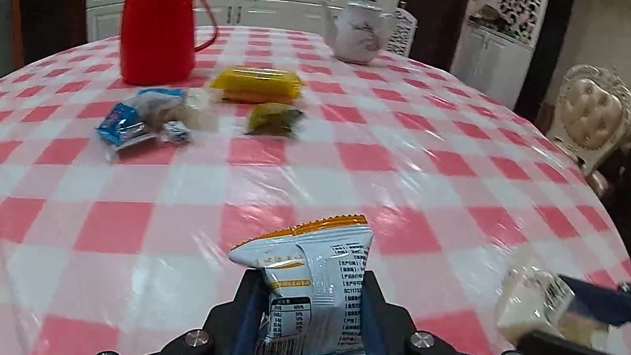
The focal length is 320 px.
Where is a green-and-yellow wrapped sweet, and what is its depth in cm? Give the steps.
Position in the image: (272, 118)
Edge pixels: (247, 118), (298, 120)
Size in the image = √((298 - 247)² + (120 - 118)²) = 51 px
Actual size ≈ 5.8 cm
Distance from the camera = focal length · actual size / size in the image = 320 · 5.8 / 51 = 36.4 cm
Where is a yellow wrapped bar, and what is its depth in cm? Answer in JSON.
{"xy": [258, 84], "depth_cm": 39.2}
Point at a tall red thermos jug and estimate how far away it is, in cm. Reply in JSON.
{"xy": [157, 16], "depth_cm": 38.3}
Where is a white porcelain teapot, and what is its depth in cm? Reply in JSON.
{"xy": [358, 35], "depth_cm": 62.4}
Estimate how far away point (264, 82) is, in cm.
39.1
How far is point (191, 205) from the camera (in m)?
0.237
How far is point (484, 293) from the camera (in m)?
0.200
